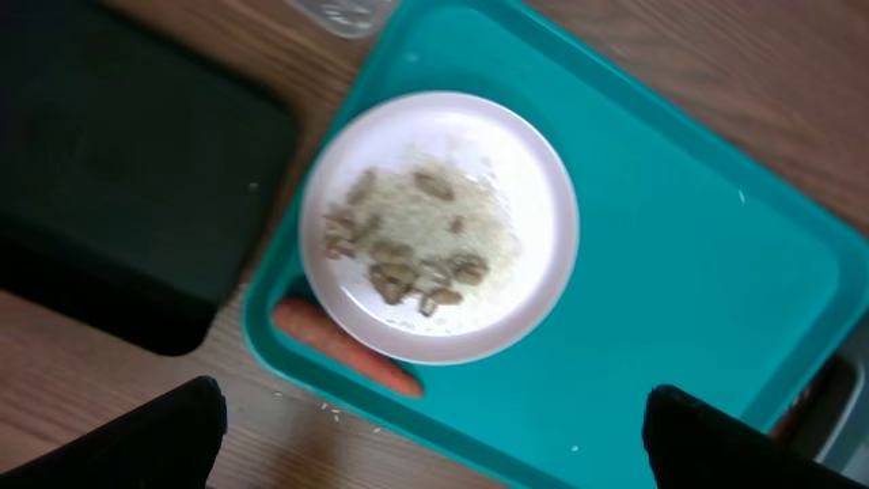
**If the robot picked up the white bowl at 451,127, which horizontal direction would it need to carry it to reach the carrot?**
Left.

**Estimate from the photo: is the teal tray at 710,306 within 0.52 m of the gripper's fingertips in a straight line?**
Yes.

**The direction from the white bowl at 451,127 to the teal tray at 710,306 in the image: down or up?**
Down.

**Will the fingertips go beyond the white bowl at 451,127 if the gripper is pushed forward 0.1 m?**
No.

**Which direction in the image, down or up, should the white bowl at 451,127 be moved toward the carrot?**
Down.

